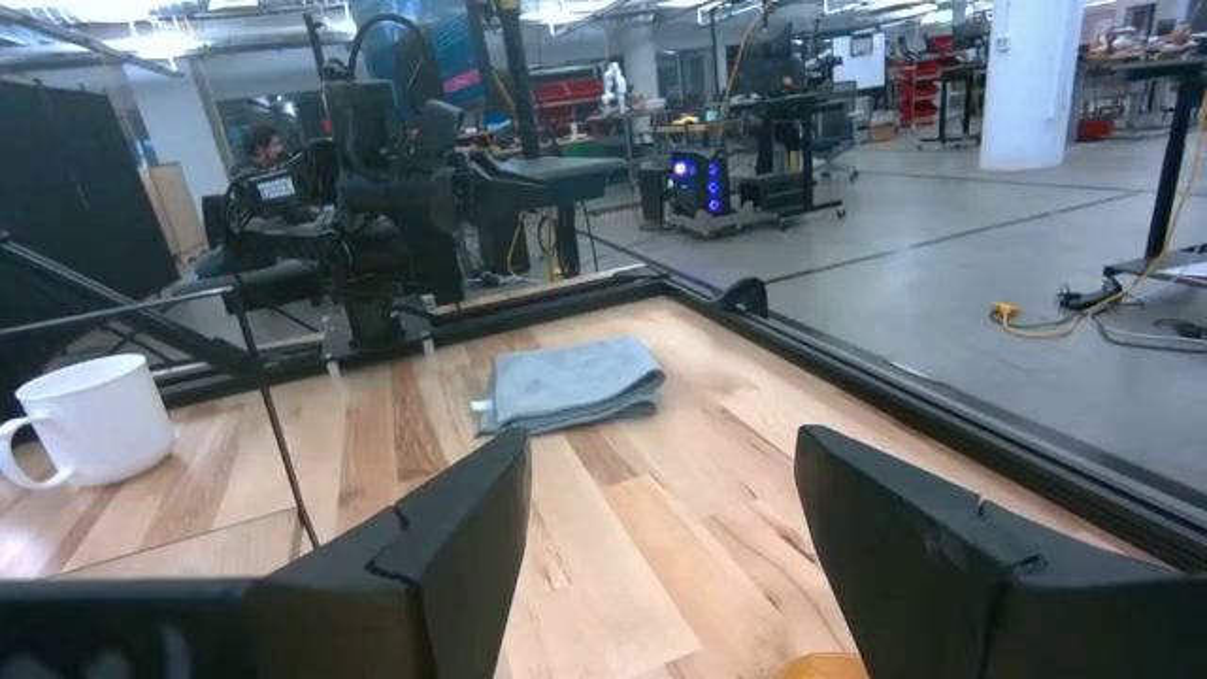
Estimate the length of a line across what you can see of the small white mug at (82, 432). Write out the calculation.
Actual size ≈ 10.9 cm
Edges: (66, 366), (95, 485)
Size in pixels = √((95 - 66)² + (485 - 366)²) = 122 px
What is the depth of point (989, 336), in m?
2.557
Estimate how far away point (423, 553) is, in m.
0.063
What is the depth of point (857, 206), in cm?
487.6
